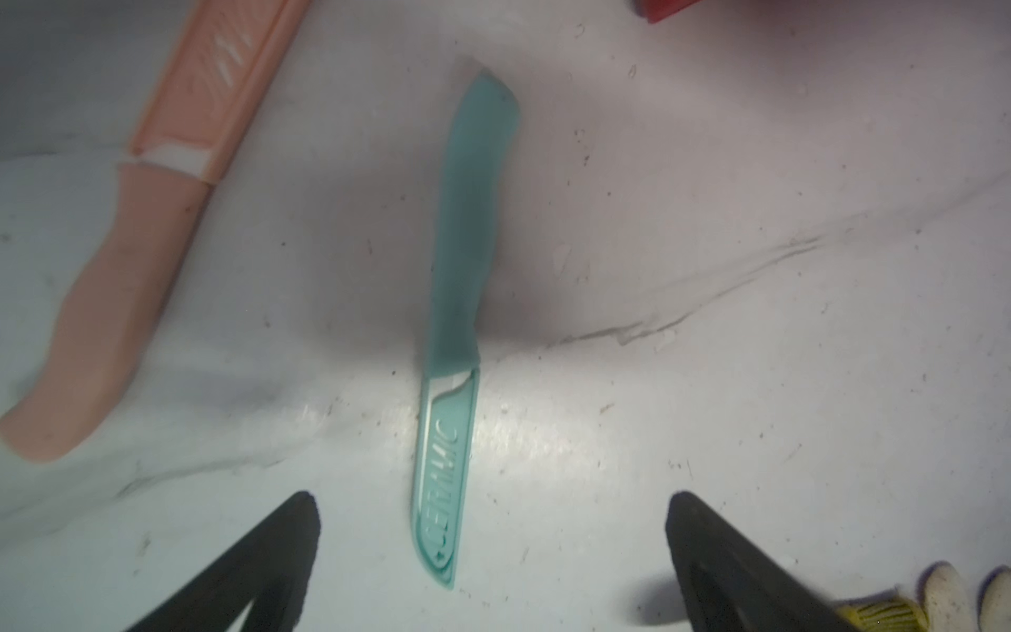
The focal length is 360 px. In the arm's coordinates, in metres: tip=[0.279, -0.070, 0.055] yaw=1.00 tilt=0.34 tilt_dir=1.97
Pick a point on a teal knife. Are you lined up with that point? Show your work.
Teal knife: pixel (464, 246)
Where the gripper would land: (477, 434)
Gap right in the image ≈ -0.004 m
Gap up in the image ≈ 0.067 m
Image right, in the arm's axes = (cos(yaw), sin(yaw)) = (cos(1.00), sin(1.00)) = (0.540, 0.841)
Image up, in the arm's axes = (-sin(yaw), cos(yaw)) = (-0.841, 0.540)
Move = gap right × image right + gap up × image up = -0.004 × (0.540, 0.841) + 0.067 × (-0.841, 0.540) = (-0.059, 0.033) m
Goal = tip + move = (0.279, -0.070) + (-0.059, 0.033) = (0.220, -0.037) m
Distance to move = √((-0.059)² + 0.033²) = 0.068 m
Lined up (within 0.02 m)? 0.068 ≥ 0.02, so no
